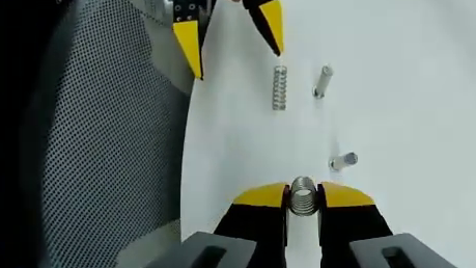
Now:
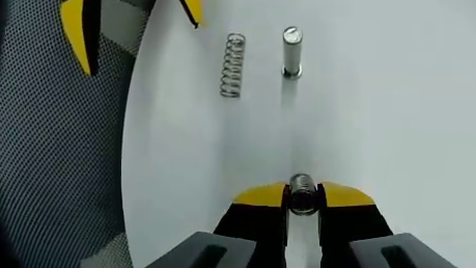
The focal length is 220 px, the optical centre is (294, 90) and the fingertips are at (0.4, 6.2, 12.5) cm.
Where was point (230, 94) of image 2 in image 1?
[279, 107]
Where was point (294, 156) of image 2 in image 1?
[320, 159]
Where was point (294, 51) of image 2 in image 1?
[325, 78]
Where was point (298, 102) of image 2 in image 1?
[324, 116]
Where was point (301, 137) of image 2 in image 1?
[326, 144]
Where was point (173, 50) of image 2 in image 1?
[231, 73]
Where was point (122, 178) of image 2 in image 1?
[183, 172]
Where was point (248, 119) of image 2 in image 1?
[291, 126]
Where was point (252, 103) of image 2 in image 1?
[293, 115]
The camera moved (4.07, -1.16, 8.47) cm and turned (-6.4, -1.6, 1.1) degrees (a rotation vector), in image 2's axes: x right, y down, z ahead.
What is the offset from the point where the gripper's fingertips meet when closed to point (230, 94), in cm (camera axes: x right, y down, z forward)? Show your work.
Same point in image 1: (279, 107)
Lens distortion: small
Without the rotation = (279, 107) rotated by (6.4, 1.6, -1.1) degrees = (285, 83)
Disparity in x = 285 - 230 = 55 px
Pixels from centre = 285 - 294 = -9 px
Depth = (focal length * move right - pixels from centre * move ahead) / disparity = (220 * 4.07 - (-9) * 8.47) / 55 = (895.4 - (-76.23)) / 55 = 971.63 / 55 = 17.7 cm
Right of the camera ≈ -5.3 cm
Down from the camera ≈ 0.3 cm
From the fingertips = (right, down, depth) - fingertips = (-5.3, 0.3, 17.7) - (0.4, 6.2, 12.5) = (-5.7, -5.9, 5.2) cm
Is that point where the fingertips would close? no
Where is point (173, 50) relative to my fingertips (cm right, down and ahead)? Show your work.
Same point in image 1: (231, 73)
Lens distortion: too large to triangulate
Depth by eye ≈ 18.6 cm
Right of the camera ≈ -11.6 cm
Down from the camera ≈ -3.9 cm
From the fingertips = (right, down, depth) - fingertips = (-11.6, -3.9, 18.6) - (0.4, 6.2, 12.5) = (-12.0, -10.1, 6.1) cm
Is that point where the fingertips would close? no
